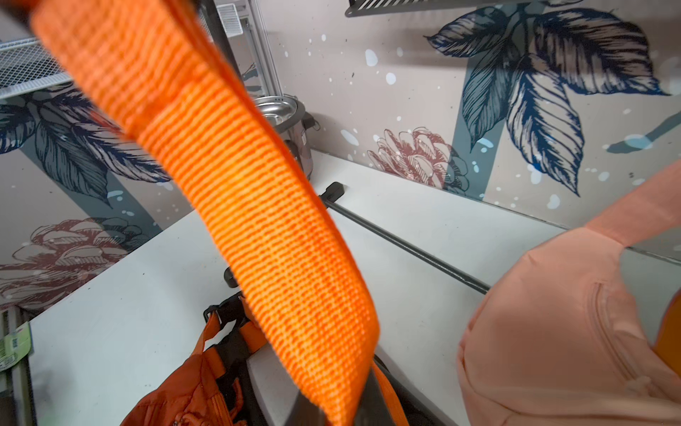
closer one? pixel x=259, y=54 / pixel x=114, y=245
=> Pixel x=114, y=245
which is deeper pixel x=227, y=368 or pixel x=447, y=179
=> Pixel x=447, y=179
How far away does pixel x=164, y=191 sit from the point where this was shot? No need to be exact.
=> 0.63 metres
How far is pixel x=618, y=101 from me, looking through this camera? No need to be exact.
=> 0.34 metres
For this image, determine the depth of pixel x=363, y=218. No need to be exact.
=> 0.51 metres
dist pixel x=227, y=368 to pixel x=164, y=191? No need to be exact.
=> 0.50 metres
Tell me how far it is between pixel x=363, y=218 and pixel x=447, y=179. No need to be exact.
=> 0.23 metres
